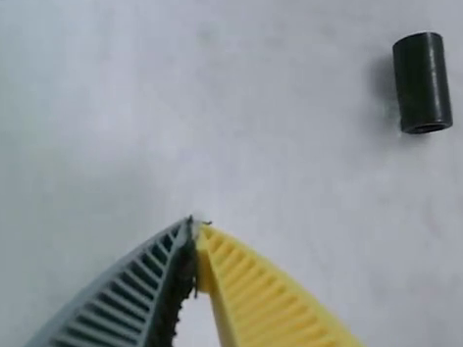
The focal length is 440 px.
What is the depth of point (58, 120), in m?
0.176
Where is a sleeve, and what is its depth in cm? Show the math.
Pixel: (422, 84)
Edges: (395, 86), (447, 80)
Size in the image = sqrt((447 - 395)^2 + (86 - 80)^2) = 52 px
Physical size ≈ 1.8 cm
Depth = focal length * physical size / size in the image = 440 * 1.8 / 52 = 15.2 cm
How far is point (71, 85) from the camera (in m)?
0.178
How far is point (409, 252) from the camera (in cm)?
16.2
